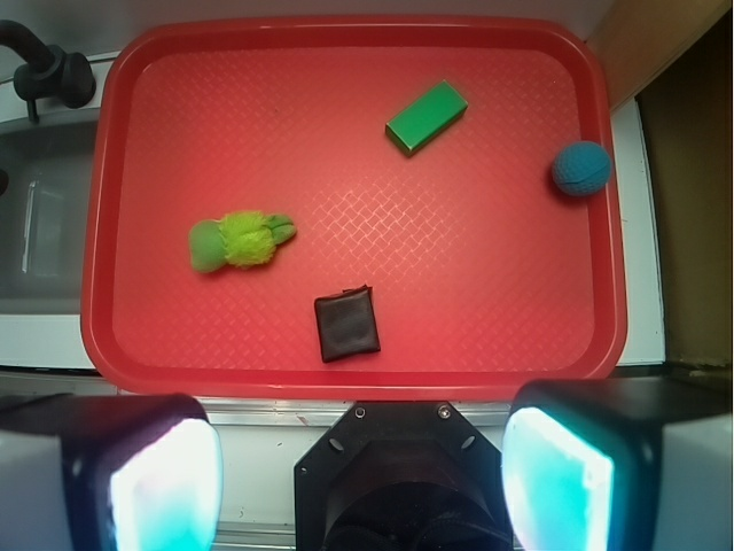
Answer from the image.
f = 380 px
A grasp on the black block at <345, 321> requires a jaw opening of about 42 mm.
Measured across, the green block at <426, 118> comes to 33 mm.
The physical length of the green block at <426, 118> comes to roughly 69 mm.
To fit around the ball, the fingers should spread 43 mm.
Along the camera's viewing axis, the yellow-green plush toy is 284 mm out.
